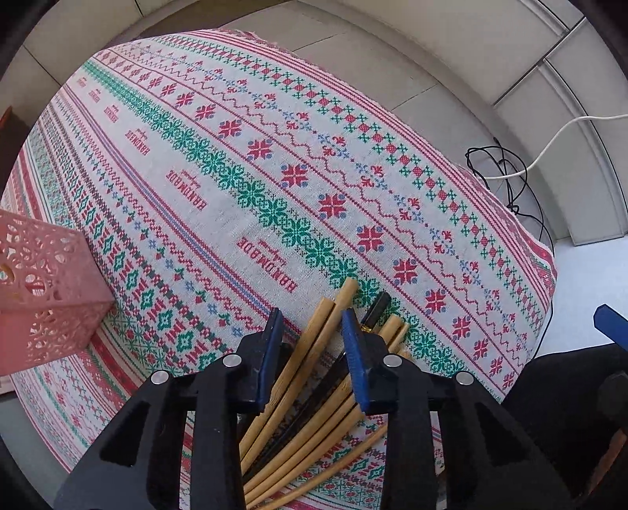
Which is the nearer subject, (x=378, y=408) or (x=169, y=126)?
(x=378, y=408)

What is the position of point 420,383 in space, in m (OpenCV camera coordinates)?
(0.035, 0.041, 0.065)

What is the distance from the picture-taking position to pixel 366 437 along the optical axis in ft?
0.40

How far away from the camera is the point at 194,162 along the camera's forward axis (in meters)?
0.13

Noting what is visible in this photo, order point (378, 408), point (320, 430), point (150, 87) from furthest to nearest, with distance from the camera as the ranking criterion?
point (150, 87) > point (320, 430) > point (378, 408)

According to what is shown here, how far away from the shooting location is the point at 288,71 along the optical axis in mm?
144

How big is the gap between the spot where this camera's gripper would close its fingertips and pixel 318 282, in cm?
2.1

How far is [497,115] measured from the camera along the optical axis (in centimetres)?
36.7

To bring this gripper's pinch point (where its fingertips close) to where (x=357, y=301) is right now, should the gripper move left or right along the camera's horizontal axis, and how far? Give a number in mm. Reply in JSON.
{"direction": "right", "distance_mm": 25}

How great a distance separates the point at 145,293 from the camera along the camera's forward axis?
123 mm

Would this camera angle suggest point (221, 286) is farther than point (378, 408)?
Yes

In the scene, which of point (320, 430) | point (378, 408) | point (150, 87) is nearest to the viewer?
point (378, 408)

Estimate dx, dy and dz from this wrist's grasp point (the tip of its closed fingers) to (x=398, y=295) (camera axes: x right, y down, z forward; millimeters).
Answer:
(49, -12, 3)

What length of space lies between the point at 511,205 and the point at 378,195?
53.0 cm

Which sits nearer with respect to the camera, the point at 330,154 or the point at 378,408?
the point at 378,408

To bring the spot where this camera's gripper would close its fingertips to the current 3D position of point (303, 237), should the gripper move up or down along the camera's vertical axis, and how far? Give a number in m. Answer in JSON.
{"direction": "up", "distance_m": 0.045}

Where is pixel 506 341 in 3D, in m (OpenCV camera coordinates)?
(0.148, 0.066, 0.134)

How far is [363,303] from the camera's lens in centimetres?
13.2

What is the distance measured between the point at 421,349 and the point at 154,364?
170mm

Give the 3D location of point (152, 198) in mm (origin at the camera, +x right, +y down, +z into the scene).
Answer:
(-106, -38, 130)

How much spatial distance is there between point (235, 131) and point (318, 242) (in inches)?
3.60

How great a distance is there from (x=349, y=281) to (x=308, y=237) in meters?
0.03

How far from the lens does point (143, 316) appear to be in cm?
12.2

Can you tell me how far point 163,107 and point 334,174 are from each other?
0.15 metres

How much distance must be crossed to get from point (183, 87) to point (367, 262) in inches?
7.72

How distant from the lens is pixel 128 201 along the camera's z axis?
5.06 inches

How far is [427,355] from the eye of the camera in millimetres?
130
